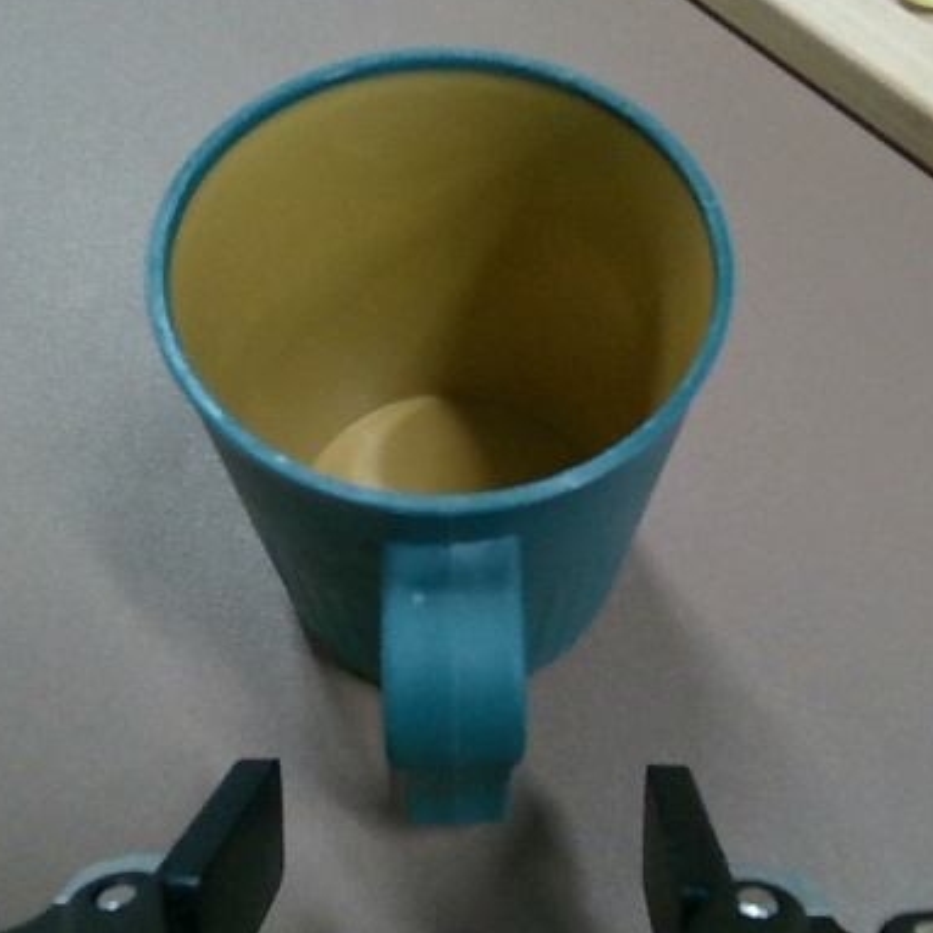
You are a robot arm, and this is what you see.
If both were the same real size, which would look smaller in the photo: the handle at pixel (451, 673) or the teal cup at pixel (442, 266)?

The teal cup.

Suppose scene points in front of the lens get negative z values. Which object's z is the minimum of the two, the handle at pixel (451, 673) or the teal cup at pixel (442, 266)?

The teal cup.

